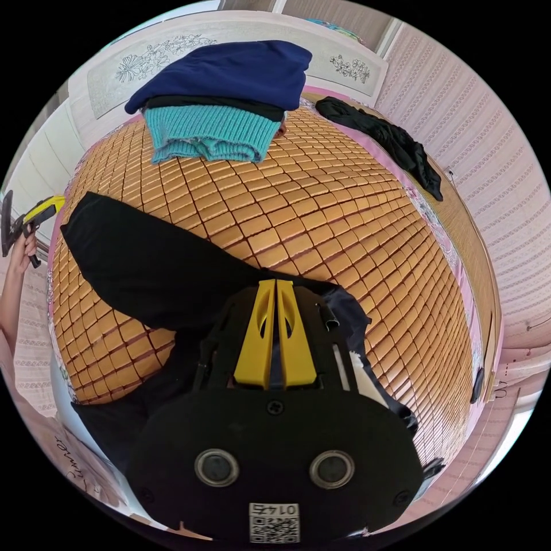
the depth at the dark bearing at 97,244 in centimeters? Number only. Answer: Not in frame
